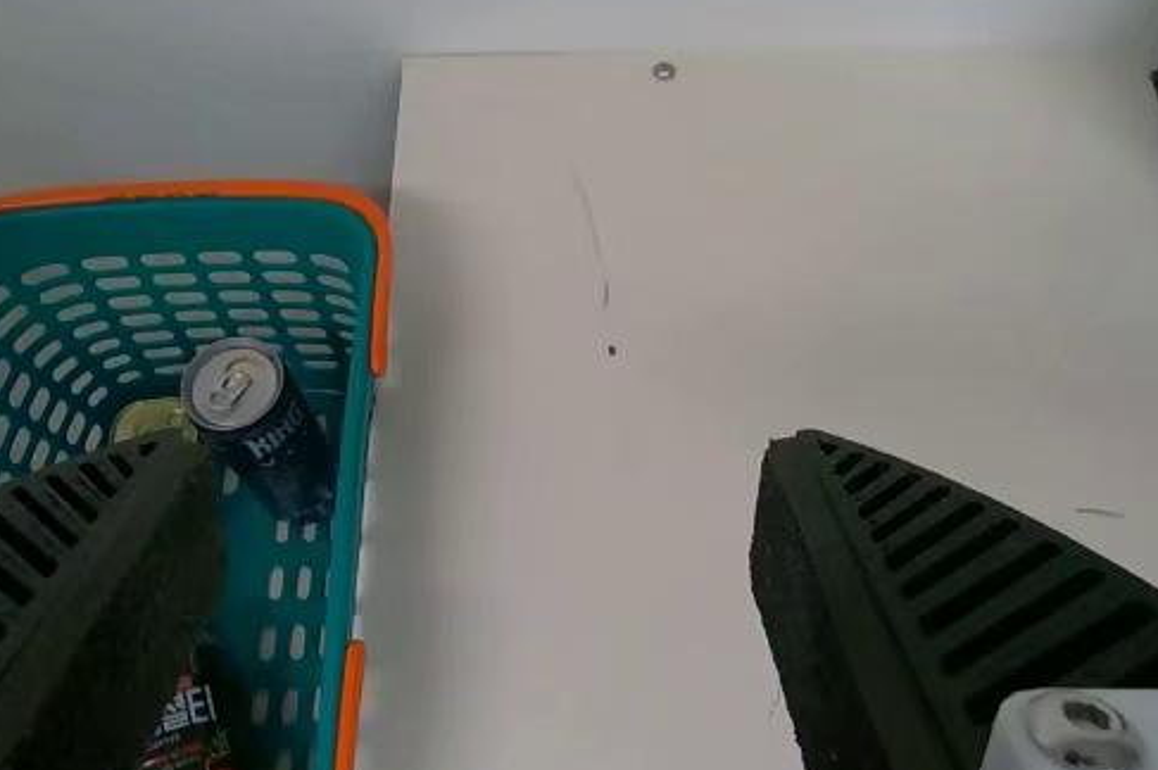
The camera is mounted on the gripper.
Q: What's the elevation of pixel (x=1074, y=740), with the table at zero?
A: 375 mm
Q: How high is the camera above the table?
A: 444 mm
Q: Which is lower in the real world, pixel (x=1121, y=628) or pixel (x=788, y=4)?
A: pixel (x=788, y=4)
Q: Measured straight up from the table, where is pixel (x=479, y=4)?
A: 40 mm
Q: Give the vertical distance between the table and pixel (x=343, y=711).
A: 67 mm
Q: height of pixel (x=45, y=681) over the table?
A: 364 mm
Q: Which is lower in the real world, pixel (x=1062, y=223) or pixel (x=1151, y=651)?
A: pixel (x=1062, y=223)
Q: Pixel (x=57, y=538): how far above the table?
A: 353 mm
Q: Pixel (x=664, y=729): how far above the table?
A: 0 mm
